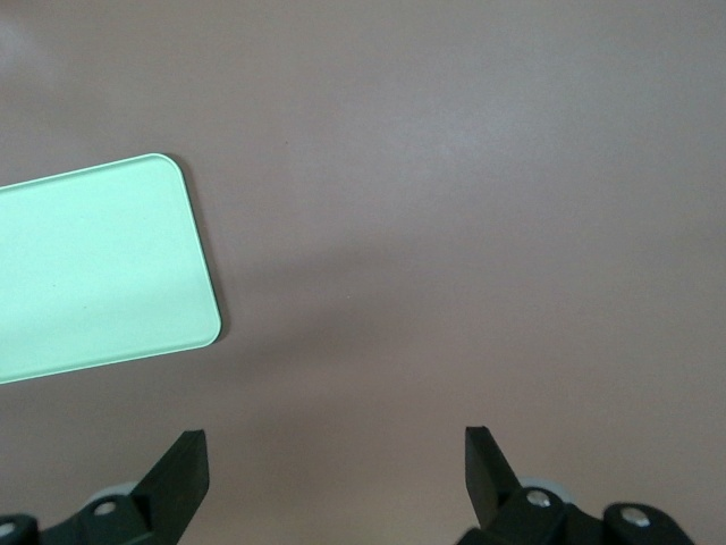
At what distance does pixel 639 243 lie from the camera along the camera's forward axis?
556mm

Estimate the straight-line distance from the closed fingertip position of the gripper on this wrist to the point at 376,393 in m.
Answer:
0.463

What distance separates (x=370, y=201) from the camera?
56.6 cm

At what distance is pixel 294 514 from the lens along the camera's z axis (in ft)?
2.153

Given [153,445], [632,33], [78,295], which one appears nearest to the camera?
[632,33]

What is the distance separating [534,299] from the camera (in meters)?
0.576

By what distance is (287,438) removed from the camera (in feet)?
2.080

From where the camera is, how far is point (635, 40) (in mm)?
513

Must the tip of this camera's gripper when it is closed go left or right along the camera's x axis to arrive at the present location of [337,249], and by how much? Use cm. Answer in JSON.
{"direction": "left", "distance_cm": 2.7}

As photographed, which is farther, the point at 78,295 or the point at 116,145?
the point at 78,295

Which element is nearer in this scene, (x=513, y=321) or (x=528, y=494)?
(x=528, y=494)

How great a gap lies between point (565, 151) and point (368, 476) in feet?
1.698

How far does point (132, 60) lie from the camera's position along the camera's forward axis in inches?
21.64

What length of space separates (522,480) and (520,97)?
0.522 meters

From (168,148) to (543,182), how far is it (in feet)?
1.584

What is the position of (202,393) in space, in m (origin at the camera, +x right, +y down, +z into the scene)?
(-0.235, 0.171, 0.628)

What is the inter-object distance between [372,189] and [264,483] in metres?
0.457

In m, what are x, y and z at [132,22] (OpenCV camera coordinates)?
(-0.291, -0.314, 0.541)

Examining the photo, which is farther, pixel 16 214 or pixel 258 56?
pixel 16 214

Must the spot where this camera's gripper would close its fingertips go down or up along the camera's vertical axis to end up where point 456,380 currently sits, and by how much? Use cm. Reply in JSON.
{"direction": "down", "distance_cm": 8.7}

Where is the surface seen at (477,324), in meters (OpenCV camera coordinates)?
(0.148, 0.067, 0.587)

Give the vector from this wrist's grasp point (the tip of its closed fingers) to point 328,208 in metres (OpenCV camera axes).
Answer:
(-0.038, -0.145, 0.407)

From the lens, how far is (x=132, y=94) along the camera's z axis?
557 millimetres

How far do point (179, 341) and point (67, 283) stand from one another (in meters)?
0.174

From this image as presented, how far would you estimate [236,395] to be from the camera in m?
0.626

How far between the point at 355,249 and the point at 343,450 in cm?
29.2

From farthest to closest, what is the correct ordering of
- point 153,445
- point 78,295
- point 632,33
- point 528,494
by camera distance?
1. point 153,445
2. point 78,295
3. point 632,33
4. point 528,494
